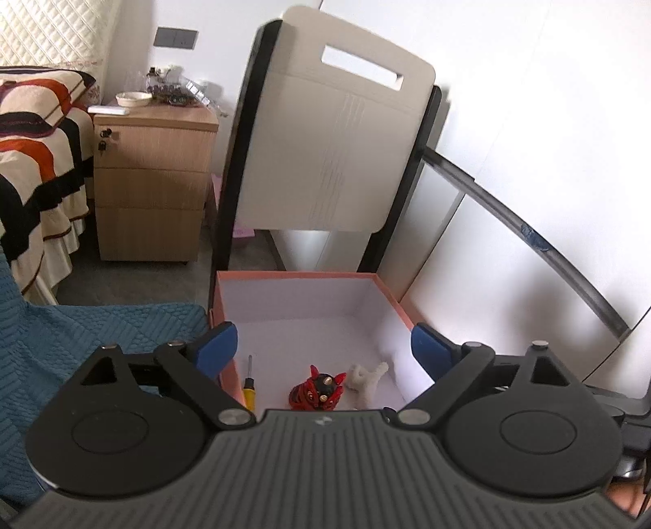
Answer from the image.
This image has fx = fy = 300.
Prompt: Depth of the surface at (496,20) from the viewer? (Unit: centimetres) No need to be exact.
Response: The camera is 37 cm from the surface at (496,20).

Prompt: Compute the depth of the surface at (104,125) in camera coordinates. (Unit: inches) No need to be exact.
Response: Roughly 26 in from the viewpoint.

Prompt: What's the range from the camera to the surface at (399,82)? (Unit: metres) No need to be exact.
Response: Its depth is about 0.44 m.

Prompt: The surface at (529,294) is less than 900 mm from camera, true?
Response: yes

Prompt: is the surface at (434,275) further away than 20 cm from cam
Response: yes

